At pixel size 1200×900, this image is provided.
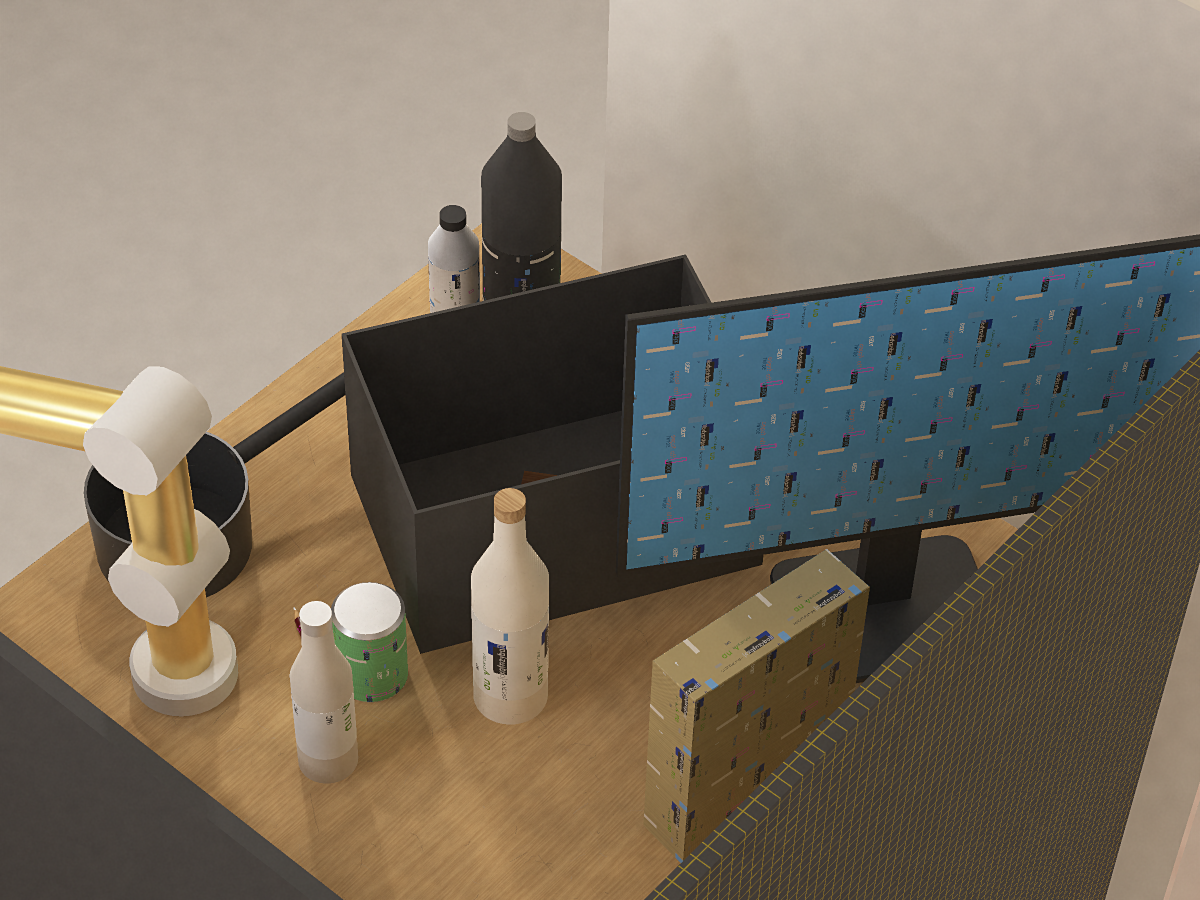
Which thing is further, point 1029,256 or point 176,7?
point 176,7

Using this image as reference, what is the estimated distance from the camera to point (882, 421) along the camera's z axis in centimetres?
268.5

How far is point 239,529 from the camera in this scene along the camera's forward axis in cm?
289.2

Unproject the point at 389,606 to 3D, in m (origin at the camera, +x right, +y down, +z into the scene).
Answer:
(-0.210, 0.156, 2.772)

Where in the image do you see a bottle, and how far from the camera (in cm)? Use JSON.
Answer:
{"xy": [453, 262], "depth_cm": 311.6}

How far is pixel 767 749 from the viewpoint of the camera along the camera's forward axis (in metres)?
2.671

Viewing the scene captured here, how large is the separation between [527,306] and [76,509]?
1.404 metres

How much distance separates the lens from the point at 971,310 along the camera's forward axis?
259.5cm

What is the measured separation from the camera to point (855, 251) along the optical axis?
326.1 centimetres

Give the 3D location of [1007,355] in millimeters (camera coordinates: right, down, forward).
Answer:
(389, -90, 2654)

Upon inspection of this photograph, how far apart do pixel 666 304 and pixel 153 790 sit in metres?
0.775

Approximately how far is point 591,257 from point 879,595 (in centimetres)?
169.7

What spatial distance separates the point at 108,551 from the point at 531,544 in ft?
1.458

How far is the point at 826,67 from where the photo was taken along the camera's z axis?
3.111 m

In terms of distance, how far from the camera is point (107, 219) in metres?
4.546

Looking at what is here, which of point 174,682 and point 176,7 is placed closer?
point 174,682

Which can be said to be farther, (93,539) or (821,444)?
(93,539)

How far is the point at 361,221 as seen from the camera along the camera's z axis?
4.556m

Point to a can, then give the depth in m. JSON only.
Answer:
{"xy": [372, 639], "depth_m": 2.748}
